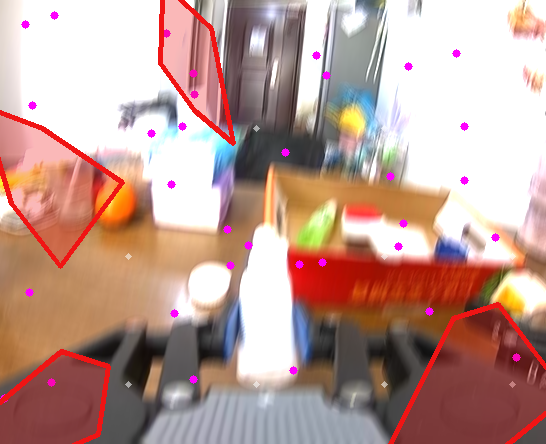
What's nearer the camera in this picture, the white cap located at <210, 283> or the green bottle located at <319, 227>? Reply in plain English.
Between the white cap located at <210, 283> and the green bottle located at <319, 227>, the lens is nearest to the white cap.

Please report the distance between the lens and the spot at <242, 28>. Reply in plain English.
The depth of the spot at <242, 28> is 3.908 m.

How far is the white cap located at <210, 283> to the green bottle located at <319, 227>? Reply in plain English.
The direct distance between the white cap located at <210, 283> and the green bottle located at <319, 227> works out to 0.165 m.

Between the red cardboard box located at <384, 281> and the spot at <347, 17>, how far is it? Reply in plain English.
Taking depth into account, the spot at <347, 17> and the red cardboard box located at <384, 281> are 2.950 m apart.

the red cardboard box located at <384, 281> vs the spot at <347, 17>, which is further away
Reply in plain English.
Out of the red cardboard box located at <384, 281> and the spot at <347, 17>, the one further from the camera is the spot at <347, 17>.

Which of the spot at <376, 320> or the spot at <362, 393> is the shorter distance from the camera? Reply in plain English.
Between the spot at <376, 320> and the spot at <362, 393>, the lens is nearest to the spot at <362, 393>.

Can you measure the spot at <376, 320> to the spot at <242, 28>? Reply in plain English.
The distance of the spot at <376, 320> from the spot at <242, 28> is about 4.729 m.

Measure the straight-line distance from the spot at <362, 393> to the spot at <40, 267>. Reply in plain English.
The direct distance between the spot at <362, 393> and the spot at <40, 267> works out to 0.397 m.

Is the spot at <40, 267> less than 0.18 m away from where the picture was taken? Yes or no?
No

